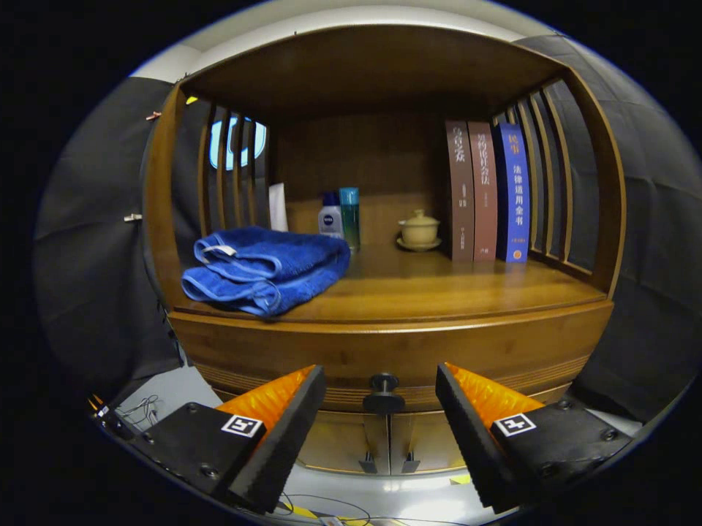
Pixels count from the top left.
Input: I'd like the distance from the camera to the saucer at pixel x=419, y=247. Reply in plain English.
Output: From the lens, the saucer at pixel x=419, y=247 is about 16.7 inches away.
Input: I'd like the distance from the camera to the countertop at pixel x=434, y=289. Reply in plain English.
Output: From the lens, the countertop at pixel x=434, y=289 is about 9.7 inches away.
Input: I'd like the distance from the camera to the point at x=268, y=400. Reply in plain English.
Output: From the lens, the point at x=268, y=400 is about 3.7 inches away.
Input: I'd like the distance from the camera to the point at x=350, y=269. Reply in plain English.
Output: From the lens, the point at x=350, y=269 is about 13.9 inches away.
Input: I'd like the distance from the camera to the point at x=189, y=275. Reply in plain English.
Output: From the lens, the point at x=189, y=275 is about 9.8 inches away.
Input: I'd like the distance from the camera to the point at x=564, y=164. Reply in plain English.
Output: From the lens, the point at x=564, y=164 is about 8.0 inches away.
